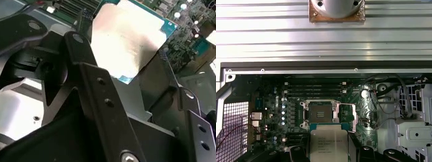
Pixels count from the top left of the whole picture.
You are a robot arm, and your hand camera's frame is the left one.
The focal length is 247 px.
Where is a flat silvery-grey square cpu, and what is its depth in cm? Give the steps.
Pixel: (127, 44)
Opposite edges: (93, 19), (153, 56)
Size in pixels = √((153 - 93)² + (56 - 19)²) = 70 px
Actual size ≈ 4.4 cm
Distance from the camera = focal length × actual size / size in pixels = 247 × 4.4 / 70 = 15.5 cm
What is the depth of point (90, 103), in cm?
7.7
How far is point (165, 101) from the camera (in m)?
0.13
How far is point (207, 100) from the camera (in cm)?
29.5
